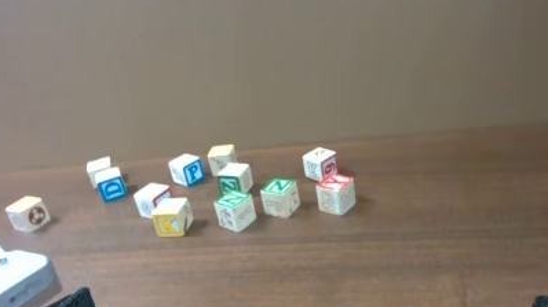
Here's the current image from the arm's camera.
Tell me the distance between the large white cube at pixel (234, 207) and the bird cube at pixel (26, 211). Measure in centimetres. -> approx. 26.1 centimetres
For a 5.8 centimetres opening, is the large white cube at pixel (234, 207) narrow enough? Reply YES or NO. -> YES
